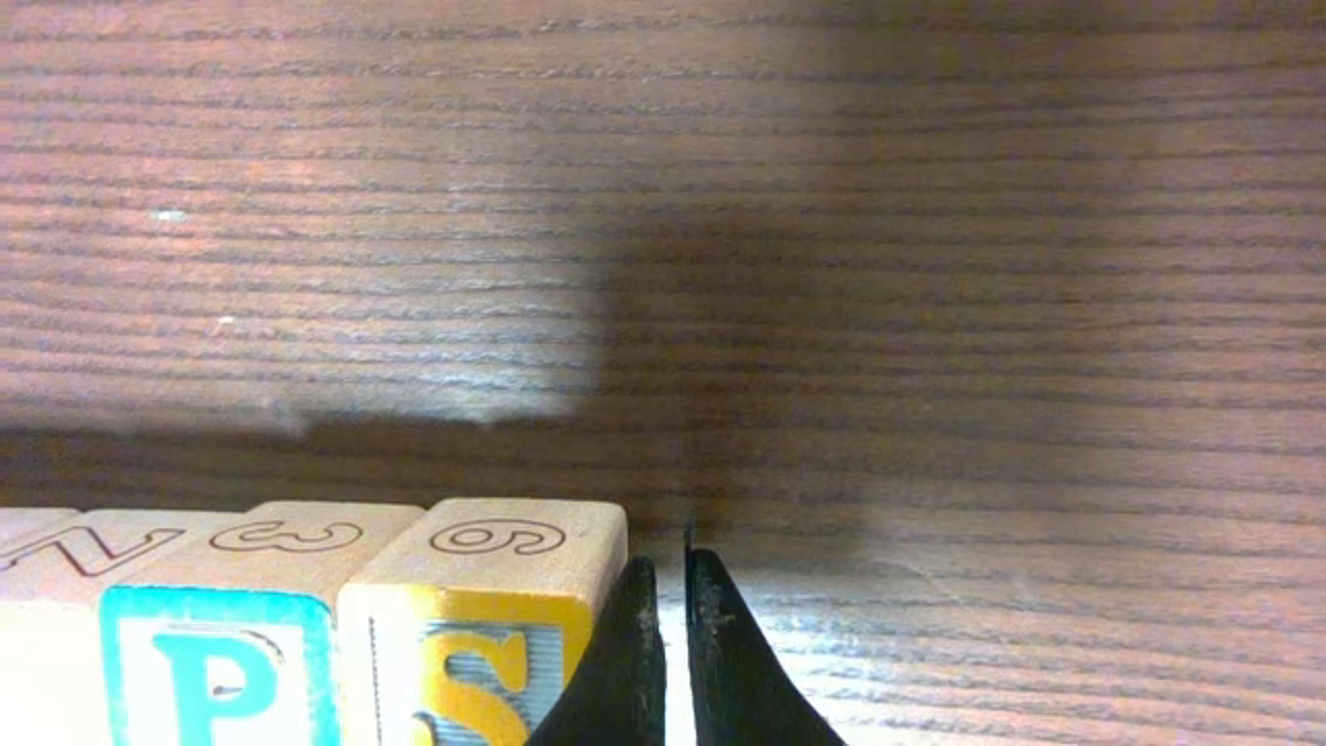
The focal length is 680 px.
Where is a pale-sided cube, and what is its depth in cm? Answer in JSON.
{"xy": [218, 622], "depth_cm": 7.6}
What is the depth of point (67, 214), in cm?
10.3
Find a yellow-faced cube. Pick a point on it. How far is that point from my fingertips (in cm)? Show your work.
Where the fingertips would meet: at (655, 617), depth ≈ 9.5 cm
Yellow-faced cube: at (467, 610), depth ≈ 7.5 cm
Ahead = object depth - fingertip depth = 7.5 - 9.5 = -2.0 cm
Right of the fingertips ≈ -2.1 cm
Down from the fingertips ≈ -0.8 cm
Straight-line distance = √(ahead² + right² + down²) = √((-2.0)² + (-2.1)² + (-0.8)²) = 3.0 cm
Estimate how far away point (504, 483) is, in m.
0.105
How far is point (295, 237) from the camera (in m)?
0.101
